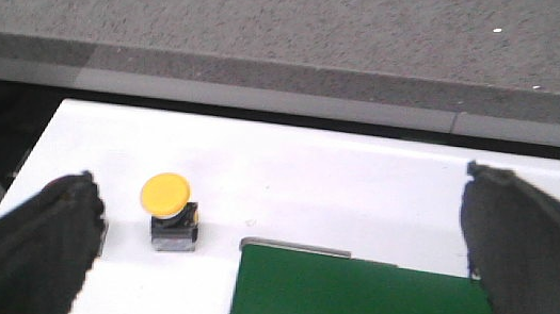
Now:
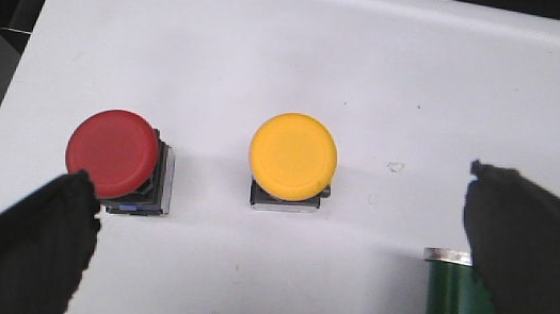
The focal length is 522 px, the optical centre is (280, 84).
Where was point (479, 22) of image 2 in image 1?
[308, 137]
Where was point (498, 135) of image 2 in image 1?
[315, 200]
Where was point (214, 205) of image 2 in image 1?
[131, 251]
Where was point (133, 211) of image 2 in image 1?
hidden
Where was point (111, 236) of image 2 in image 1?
hidden
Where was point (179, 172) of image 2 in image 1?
[111, 233]
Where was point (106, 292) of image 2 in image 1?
hidden
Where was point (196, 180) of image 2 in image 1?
[121, 237]
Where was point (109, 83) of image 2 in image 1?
hidden
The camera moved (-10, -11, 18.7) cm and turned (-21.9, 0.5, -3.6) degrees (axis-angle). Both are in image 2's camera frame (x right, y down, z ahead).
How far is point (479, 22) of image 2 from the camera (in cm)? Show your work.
In image 1: (308, 137)
Lens distortion: small
Without the rotation = (308, 137) rotated by (21.9, -0.5, 3.6) degrees = (307, -65)
Parallax in x = 307 − 479 = -172 px
Pixels from centre = 307 − 280 = 27 px
Depth = (focal length × move right − pixels from centre × move ahead) / parallax = (522 × (-10) − 27 × 18.7) / (-172) = (-5220 − 504.9) / (-172) = -5724.9 / (-172) = 33.3 cm
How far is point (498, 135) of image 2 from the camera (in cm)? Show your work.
In image 1: (315, 200)
Lens distortion: small
Without the rotation = (315, 200) rotated by (21.9, -0.5, 3.6) degrees = (309, 0)
Parallax in x = 309 − 498 = -189 px
Pixels from centre = 309 − 280 = 29 px
Depth = (focal length × move right − pixels from centre × move ahead) / parallax = (522 × (-10) − 29 × 18.7) / (-189) = (-5220 − 542.3) / (-189) = -5762.3 / (-189) = 30.5 cm
